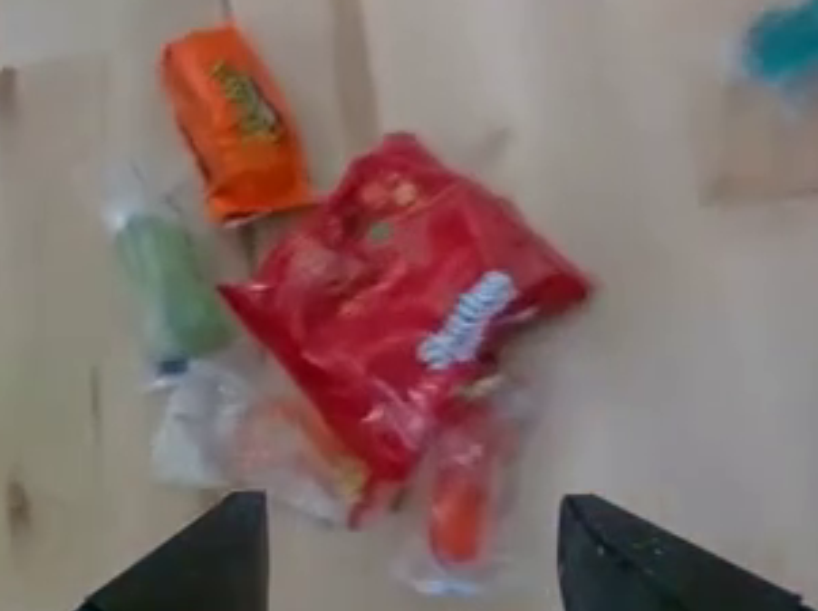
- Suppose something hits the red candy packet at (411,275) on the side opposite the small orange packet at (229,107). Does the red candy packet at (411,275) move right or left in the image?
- Left
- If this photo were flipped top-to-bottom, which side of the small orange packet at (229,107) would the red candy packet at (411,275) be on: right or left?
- Right
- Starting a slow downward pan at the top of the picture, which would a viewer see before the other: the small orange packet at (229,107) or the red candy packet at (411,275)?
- The small orange packet
